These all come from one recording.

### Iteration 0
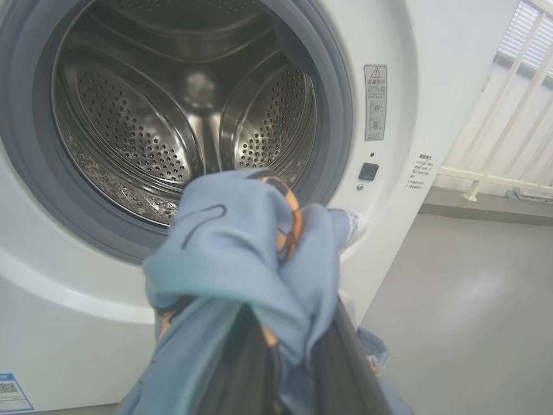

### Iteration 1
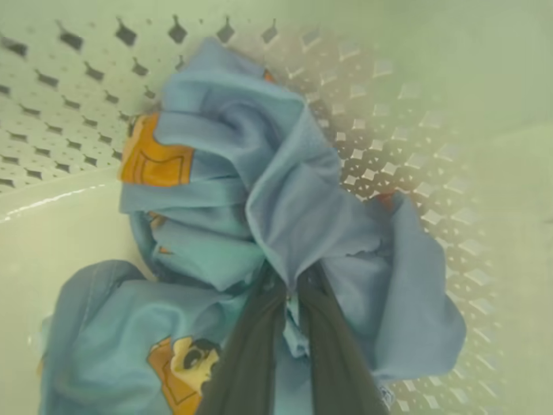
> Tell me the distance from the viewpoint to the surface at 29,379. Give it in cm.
18.7 centimetres
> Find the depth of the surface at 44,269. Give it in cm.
18.8 centimetres
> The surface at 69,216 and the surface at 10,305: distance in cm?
6.7 centimetres
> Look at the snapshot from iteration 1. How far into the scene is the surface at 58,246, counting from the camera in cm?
18.9 centimetres
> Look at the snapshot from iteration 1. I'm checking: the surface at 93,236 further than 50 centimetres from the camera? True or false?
False
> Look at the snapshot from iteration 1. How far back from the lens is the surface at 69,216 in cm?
18.8 centimetres
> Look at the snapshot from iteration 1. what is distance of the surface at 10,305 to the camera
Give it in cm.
18.5 centimetres
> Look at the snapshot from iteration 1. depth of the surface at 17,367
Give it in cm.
18.5 centimetres
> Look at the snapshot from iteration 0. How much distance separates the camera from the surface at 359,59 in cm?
26.4 centimetres
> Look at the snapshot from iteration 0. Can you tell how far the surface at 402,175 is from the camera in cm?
33.0 centimetres
